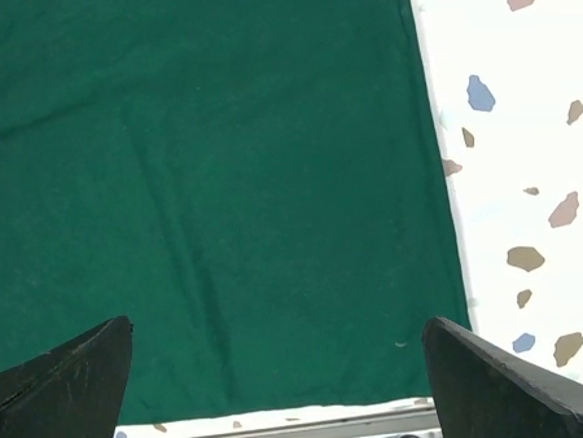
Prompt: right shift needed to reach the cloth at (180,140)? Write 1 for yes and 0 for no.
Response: 0

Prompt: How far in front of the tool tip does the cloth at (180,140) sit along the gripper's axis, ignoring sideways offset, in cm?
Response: 18.3 cm

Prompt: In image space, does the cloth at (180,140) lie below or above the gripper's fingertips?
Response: above

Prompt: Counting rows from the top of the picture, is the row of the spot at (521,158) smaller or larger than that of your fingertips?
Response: smaller

